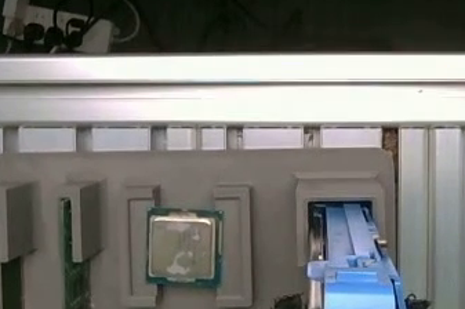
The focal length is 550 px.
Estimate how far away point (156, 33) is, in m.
1.12
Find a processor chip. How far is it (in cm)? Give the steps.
Location: (182, 235)
Opposite edges: (183, 283), (185, 209)
Size in the image = sqrt((185 - 183)^2 + (283 - 209)^2) = 74 px
True size: about 3.6 cm
Depth = focal length * true size / size in the image = 550 * 3.6 / 74 = 26.8 cm
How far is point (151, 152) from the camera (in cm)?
27.6
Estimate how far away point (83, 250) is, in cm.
25.6
